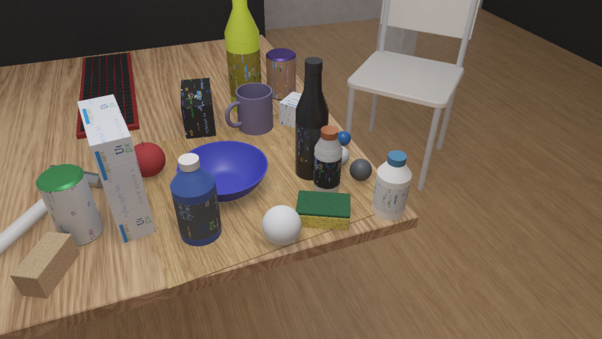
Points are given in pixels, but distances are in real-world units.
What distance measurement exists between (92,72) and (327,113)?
0.75 m

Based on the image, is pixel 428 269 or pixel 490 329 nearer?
pixel 490 329

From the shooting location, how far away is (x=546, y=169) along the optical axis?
218.5 centimetres

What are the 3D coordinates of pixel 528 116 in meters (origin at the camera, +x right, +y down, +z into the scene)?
(1.350, -0.317, 2.604)

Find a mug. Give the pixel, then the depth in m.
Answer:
(252, 109), 0.931 m

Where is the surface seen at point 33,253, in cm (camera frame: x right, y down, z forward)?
(-38.6, 12.2, 63.4)

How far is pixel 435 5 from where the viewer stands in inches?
76.75

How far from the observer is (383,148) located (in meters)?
2.32

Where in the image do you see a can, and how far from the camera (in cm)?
(281,72), 105.5 cm

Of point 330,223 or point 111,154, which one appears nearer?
point 111,154

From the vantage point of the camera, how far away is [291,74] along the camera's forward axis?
107.2 centimetres

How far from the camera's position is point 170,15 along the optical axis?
4.366ft

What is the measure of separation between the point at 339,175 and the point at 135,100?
57.4cm

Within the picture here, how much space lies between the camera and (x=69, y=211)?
2.164ft

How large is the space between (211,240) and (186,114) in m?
0.33

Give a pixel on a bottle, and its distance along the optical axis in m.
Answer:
(327, 161), 0.763 m

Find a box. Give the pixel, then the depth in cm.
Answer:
(46, 265), 61.7 cm

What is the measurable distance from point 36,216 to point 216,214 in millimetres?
312

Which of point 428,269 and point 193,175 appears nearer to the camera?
point 193,175

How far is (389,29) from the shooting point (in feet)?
8.58

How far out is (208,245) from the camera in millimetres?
708
